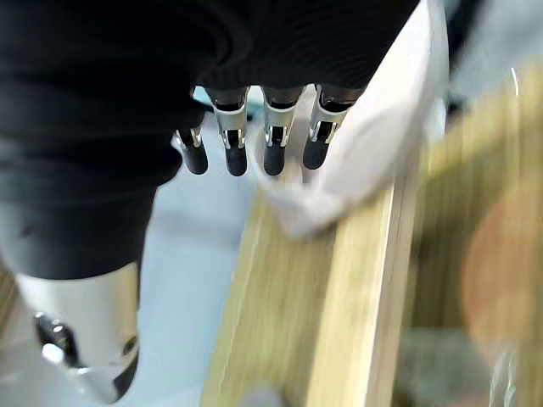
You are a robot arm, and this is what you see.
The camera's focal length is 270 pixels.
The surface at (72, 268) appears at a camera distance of 6.0 cm.
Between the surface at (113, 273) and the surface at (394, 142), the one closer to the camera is the surface at (113, 273).
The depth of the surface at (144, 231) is 6.7 cm.
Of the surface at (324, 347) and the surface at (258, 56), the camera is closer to the surface at (258, 56).
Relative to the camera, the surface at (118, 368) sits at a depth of 7.5 cm.
